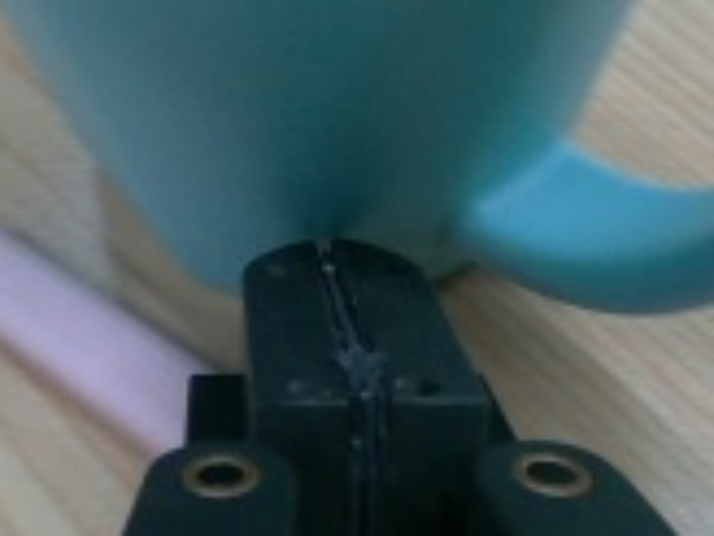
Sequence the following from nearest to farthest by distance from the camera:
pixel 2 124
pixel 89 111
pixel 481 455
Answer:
pixel 481 455
pixel 89 111
pixel 2 124

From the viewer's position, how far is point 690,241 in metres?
0.083

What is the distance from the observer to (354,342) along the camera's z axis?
0.265ft

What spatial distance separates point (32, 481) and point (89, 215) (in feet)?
0.132

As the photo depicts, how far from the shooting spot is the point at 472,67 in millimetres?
83

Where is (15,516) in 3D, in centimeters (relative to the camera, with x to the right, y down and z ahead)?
(-4.3, 3.1, 11.4)

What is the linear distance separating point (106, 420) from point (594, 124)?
8.1cm

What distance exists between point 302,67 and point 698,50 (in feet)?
0.292

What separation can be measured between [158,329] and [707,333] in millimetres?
70

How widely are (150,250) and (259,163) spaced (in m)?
0.045

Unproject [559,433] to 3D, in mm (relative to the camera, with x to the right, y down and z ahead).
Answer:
(24, 20, 118)

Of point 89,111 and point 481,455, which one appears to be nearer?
point 481,455

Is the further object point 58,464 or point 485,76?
point 58,464

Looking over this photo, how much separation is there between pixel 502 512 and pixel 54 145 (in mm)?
101

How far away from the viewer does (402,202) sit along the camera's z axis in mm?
92

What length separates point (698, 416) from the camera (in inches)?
4.68

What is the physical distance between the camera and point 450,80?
8.4 centimetres

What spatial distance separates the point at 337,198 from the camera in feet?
0.275

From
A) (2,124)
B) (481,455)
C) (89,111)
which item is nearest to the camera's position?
(481,455)

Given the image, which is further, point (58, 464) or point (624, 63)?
point (624, 63)

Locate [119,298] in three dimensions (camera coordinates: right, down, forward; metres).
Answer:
(-0.033, 0.004, 0.129)

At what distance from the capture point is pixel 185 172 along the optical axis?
99 millimetres

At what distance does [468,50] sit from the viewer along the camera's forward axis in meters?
0.081
